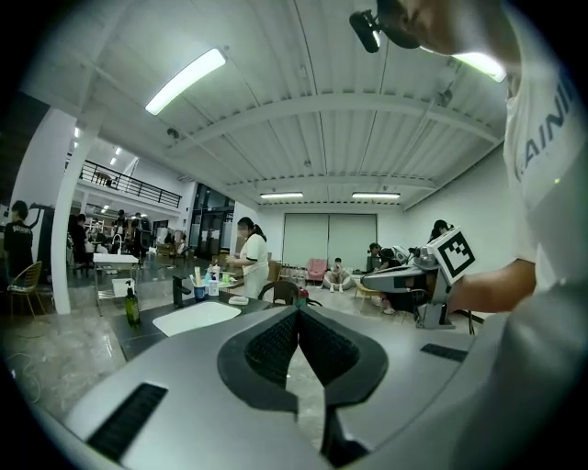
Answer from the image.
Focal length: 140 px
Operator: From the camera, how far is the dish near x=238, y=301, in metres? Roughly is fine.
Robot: 0.8 m
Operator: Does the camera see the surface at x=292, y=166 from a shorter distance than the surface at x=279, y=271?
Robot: yes
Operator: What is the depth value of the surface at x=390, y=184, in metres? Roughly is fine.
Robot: 2.6 m
